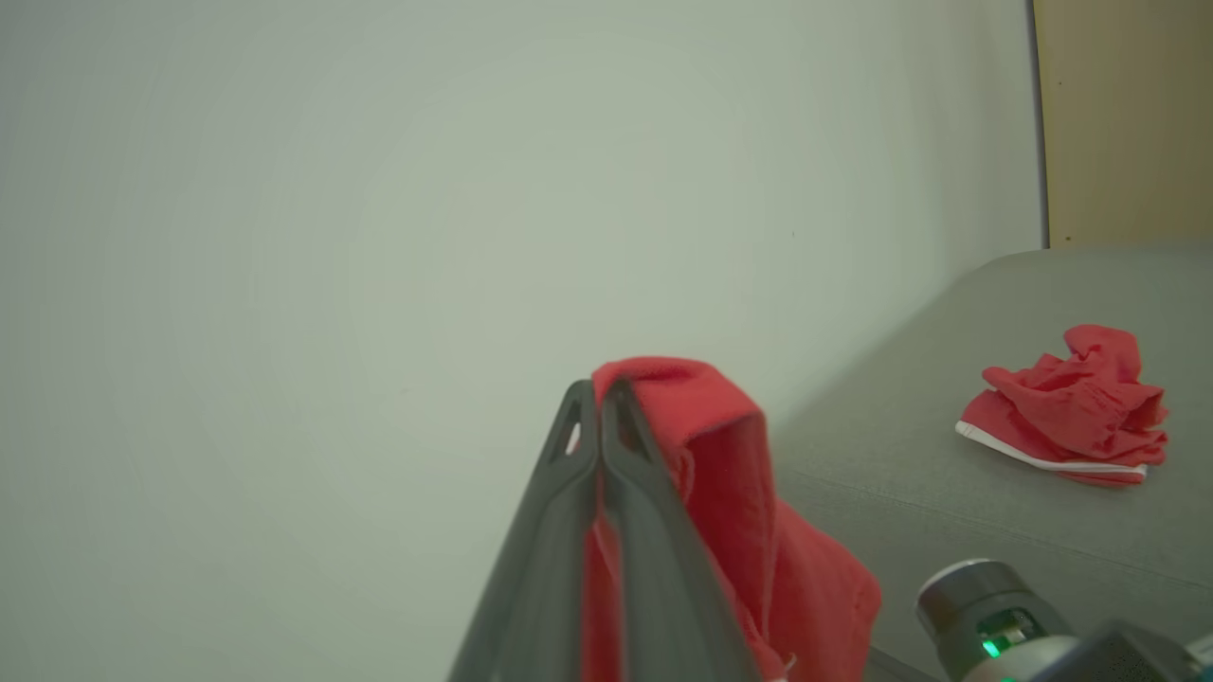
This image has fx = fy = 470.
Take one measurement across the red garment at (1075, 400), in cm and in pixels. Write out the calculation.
Physical size: about 13.8 cm
Endpoints: (1051, 469), (1102, 327)
Size in the image = sqrt((1102 - 1051)^2 + (469 - 327)^2) = 151 px
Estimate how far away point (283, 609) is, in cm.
41.2
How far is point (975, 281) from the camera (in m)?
1.03
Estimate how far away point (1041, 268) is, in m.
0.96
